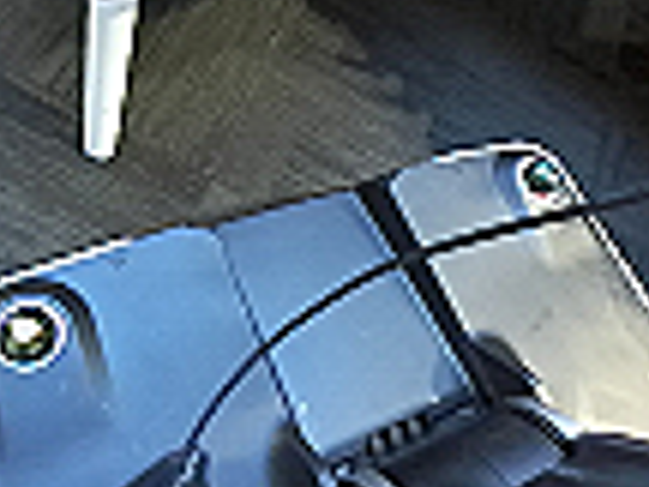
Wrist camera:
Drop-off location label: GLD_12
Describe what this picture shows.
A blurry close view of a shiny blue-grey and silver surface with round fittings near its corners, crossed by a thin black cable, with a dark patterned floor and a white post-like object behind it.
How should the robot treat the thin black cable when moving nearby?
Avoid snagging or pulling it
Report the point-to-point distance between the spot at pixel (105, 75) and point (507, 291).
52.4 centimetres.
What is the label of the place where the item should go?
GLD_12
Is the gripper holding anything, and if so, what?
Nothing that can be clearly seen
Which sits closer to the camera, point (441, 201) or point (165, 177), in this frame?
Point (441, 201).
